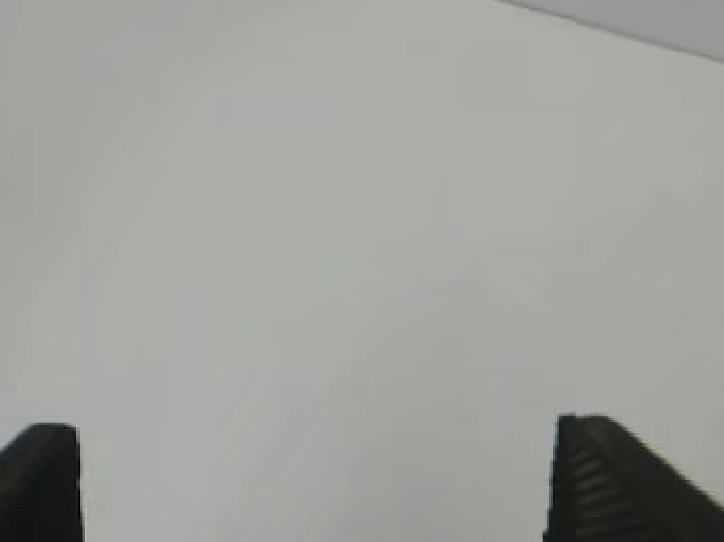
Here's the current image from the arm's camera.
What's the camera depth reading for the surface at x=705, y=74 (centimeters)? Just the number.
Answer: 61.2
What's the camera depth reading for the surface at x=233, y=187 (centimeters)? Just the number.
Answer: 49.0
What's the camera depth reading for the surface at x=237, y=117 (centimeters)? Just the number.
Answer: 51.5
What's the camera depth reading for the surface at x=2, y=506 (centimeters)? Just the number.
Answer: 9.3
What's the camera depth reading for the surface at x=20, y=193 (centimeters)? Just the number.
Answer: 46.1
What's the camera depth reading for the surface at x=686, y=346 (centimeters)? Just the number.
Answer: 49.6
